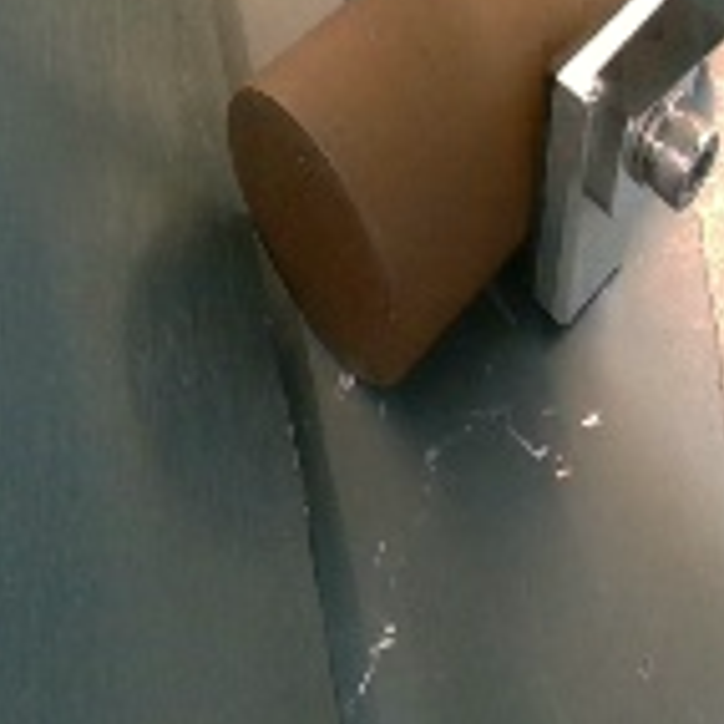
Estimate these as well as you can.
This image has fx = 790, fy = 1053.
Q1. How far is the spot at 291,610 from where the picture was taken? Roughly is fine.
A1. Approximately 105 mm.

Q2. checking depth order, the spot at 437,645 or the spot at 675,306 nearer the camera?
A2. The spot at 437,645.

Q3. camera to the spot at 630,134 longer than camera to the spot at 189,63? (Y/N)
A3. N.

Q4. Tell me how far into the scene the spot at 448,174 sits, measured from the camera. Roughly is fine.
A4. Approximately 120 mm.

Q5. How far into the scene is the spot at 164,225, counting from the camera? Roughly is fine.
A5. Approximately 122 mm.

